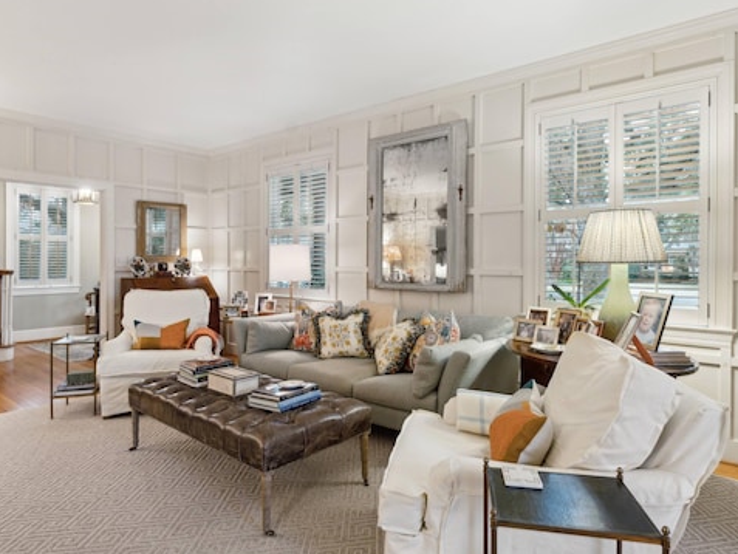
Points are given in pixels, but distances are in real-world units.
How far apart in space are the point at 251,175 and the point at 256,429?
4.16m

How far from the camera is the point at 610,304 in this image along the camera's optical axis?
269 centimetres

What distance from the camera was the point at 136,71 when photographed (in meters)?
3.71

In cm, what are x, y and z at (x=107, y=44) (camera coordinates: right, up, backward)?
(-183, 163, -321)

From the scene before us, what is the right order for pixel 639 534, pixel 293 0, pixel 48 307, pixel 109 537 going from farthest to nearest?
1. pixel 48 307
2. pixel 293 0
3. pixel 109 537
4. pixel 639 534

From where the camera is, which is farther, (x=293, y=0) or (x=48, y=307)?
(x=48, y=307)

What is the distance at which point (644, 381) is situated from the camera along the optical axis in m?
1.50

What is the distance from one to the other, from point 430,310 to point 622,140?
1.90m

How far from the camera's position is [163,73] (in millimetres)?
3743

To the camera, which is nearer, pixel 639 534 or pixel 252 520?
pixel 639 534

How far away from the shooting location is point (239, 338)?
13.5ft

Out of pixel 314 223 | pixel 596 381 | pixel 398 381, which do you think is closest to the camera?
pixel 596 381

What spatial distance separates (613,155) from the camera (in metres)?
3.26

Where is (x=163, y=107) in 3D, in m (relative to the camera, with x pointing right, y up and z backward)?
(-2.03, 1.68, -4.57)

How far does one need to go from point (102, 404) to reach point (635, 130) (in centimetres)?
437

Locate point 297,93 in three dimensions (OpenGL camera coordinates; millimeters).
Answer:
(-643, 1659, -4189)

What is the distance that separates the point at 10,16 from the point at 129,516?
300 centimetres

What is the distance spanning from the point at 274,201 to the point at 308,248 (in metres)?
1.22

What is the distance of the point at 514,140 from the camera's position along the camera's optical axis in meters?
3.68

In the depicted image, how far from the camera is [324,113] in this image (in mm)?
4750

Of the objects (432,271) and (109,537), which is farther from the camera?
(432,271)

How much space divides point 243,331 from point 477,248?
2.12 m

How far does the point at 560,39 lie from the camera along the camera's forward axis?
3152mm
